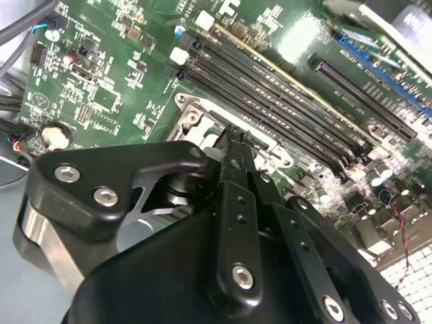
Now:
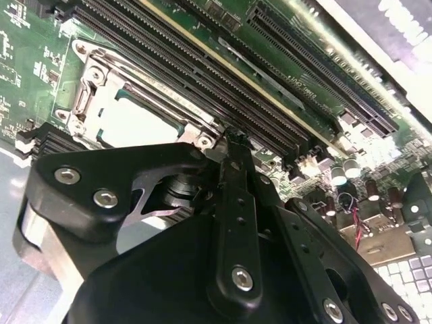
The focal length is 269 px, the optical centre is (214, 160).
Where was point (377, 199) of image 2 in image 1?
[407, 193]
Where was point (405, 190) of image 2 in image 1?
[423, 185]
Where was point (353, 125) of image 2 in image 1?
[382, 137]
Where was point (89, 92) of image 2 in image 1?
[181, 133]
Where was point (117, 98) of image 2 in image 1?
[205, 136]
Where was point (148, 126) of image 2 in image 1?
hidden
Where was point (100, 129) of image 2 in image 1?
hidden
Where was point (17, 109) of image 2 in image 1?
hidden
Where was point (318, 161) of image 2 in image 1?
[365, 165]
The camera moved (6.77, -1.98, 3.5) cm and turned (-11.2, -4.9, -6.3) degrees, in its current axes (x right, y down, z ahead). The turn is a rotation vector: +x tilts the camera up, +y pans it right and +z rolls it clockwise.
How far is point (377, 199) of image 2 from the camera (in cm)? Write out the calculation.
Same point in image 1: (407, 193)
Lens distortion: small
With the camera's turn undone = (407, 193) rotated by (11.2, 4.9, 6.3) degrees = (439, 164)
Parallax in x = 439 - 377 = 62 px
Pixels from centre = 439 - 214 = 225 px
Depth = (focal length × move right - pixels from centre × move ahead) / parallax = (269 × 6.77 - 225 × 3.5) / 62 = (1821.13 - 787.5) / 62 = 1033.63 / 62 = 16.7 cm
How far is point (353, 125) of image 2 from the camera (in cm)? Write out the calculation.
Same point in image 1: (382, 137)
Lens distortion: small
With the camera's turn undone = (382, 137) rotated by (11.2, 4.9, 6.3) degrees = (427, 101)
Parallax in x = 427 - 353 = 74 px
Pixels from centre = 427 - 214 = 213 px
Depth = (focal length × move right - pixels from centre × move ahead) / parallax = (269 × 6.77 - 213 × 3.5) / 74 = (1821.13 - 745.5) / 74 = 1075.63 / 74 = 14.5 cm
